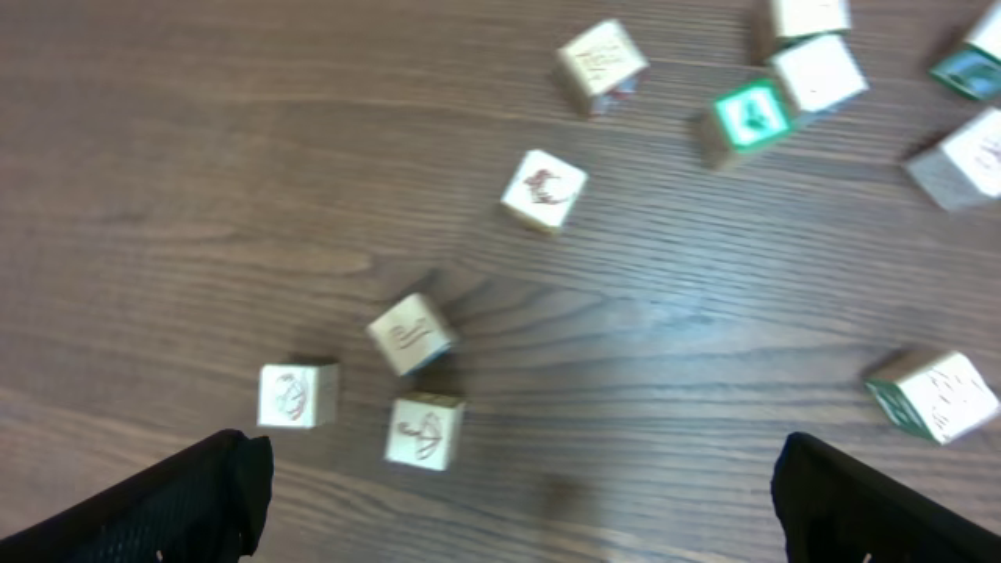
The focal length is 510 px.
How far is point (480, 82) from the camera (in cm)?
28.6
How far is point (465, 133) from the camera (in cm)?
28.5
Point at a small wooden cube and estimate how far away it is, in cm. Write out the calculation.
Position in the image: (423, 443)
Edge pixels: (392, 423), (456, 436)
Size in the image = √((456 − 392)² + (436 − 423)²) = 65 px
Real size ≈ 3.2 cm
Depth = focal length × real size ÷ size in the image = 510 × 3.2 ÷ 65 = 25.1 cm
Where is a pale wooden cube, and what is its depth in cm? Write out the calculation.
Position in the image: (297, 393)
Edge pixels: (298, 366), (298, 427)
Size in the image = 427 − 366 = 61 px
Real size ≈ 3.0 cm
Depth = focal length × real size ÷ size in the image = 510 × 3.0 ÷ 61 = 25.1 cm
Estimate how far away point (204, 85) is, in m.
0.306
